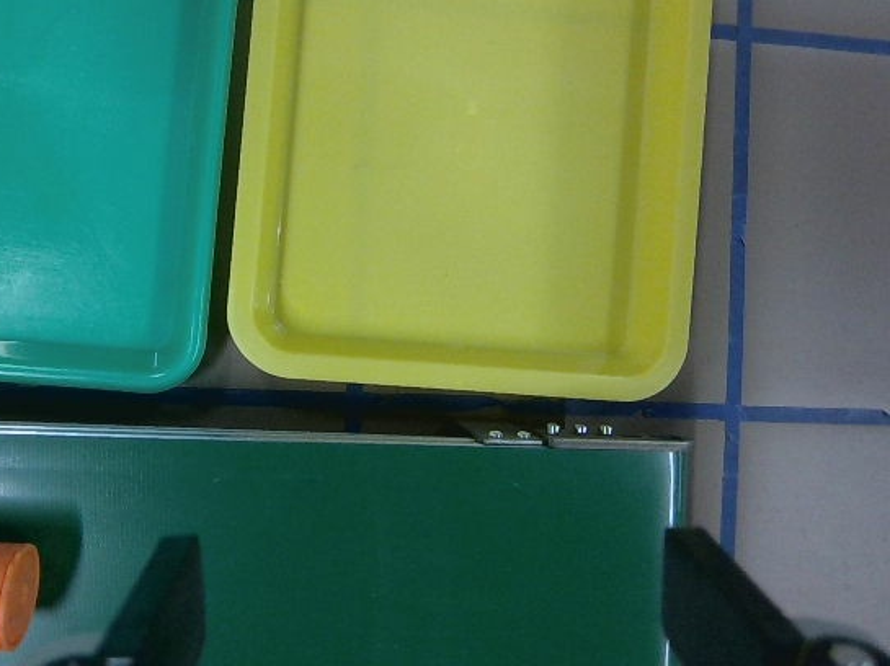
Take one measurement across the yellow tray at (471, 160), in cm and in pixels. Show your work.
True size ~ 26.0 cm
Edges: (247, 111), (700, 144)
Apparent size = sqrt((700 - 247)**2 + (144 - 111)**2) = 454 px
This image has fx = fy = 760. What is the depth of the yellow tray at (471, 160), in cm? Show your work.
Distance = focal length * true size / apparent size = 760 * 26.0 / 454 = 43.5 cm
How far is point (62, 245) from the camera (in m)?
0.43
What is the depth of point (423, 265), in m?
0.45
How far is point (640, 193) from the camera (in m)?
0.46
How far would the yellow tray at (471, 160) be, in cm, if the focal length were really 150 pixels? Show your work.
Distance = focal length * true size / apparent size = 150 * 26.0 / 454 = 8.6 cm
